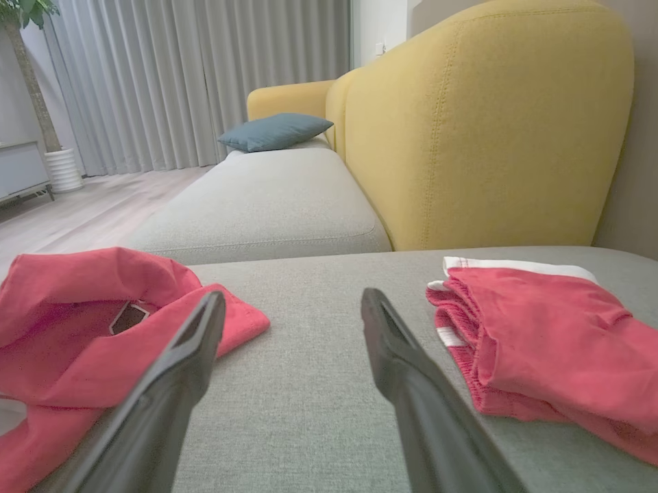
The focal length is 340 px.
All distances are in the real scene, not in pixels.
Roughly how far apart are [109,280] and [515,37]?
55.7 cm

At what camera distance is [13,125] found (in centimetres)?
261.7

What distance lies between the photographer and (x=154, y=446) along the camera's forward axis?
58mm

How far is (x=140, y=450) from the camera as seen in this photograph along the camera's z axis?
0.055 m

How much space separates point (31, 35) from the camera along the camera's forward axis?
9.517 feet

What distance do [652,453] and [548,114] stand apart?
1.485 ft

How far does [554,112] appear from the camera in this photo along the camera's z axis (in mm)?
503

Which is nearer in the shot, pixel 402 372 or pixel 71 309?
pixel 402 372

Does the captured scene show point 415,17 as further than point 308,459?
Yes

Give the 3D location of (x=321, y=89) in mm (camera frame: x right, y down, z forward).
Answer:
(-62, -1187, 2657)

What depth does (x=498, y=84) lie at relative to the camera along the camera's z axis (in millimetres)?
491

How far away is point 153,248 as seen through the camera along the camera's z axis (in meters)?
0.612

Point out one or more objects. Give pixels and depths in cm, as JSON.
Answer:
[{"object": "garment", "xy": [75, 343], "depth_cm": 19.9}, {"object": "yellow armchair", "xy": [486, 116], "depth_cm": 50.4}]

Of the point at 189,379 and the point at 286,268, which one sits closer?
the point at 189,379

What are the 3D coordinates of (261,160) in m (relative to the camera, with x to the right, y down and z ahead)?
(-0.256, -0.324, 1.283)

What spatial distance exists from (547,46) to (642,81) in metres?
0.175

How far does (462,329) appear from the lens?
0.238 meters

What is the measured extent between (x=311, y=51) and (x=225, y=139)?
6.643 feet
